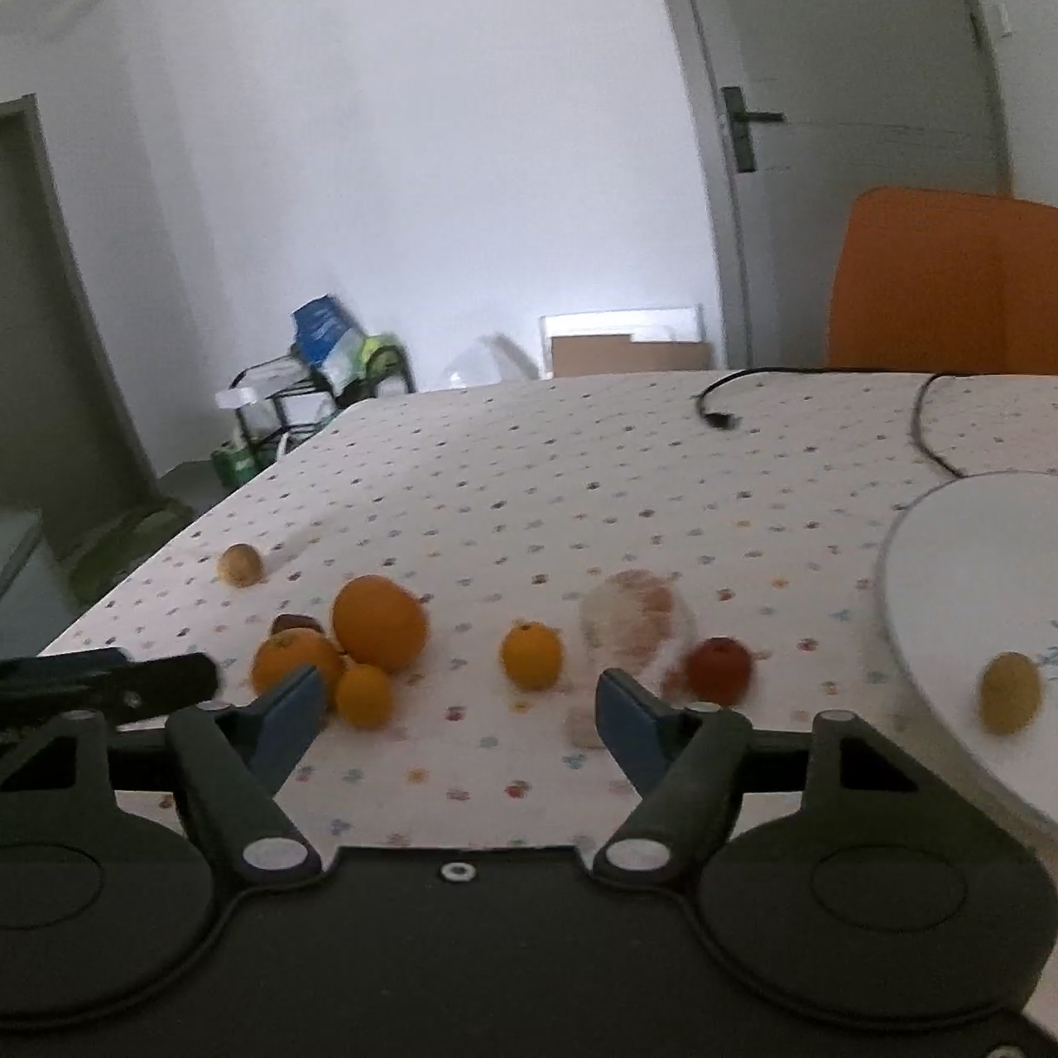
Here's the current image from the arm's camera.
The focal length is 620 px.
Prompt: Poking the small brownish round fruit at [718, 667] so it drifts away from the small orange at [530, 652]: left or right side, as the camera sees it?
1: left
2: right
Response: 1

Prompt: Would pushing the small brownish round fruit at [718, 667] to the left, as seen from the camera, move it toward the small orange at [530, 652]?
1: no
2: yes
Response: 2

